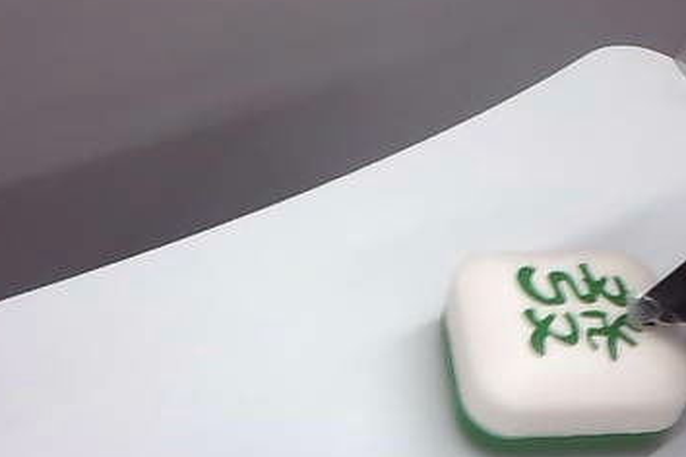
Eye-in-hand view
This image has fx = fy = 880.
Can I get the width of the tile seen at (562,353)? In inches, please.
3.8 inches
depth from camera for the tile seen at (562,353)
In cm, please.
37.2 centimeters
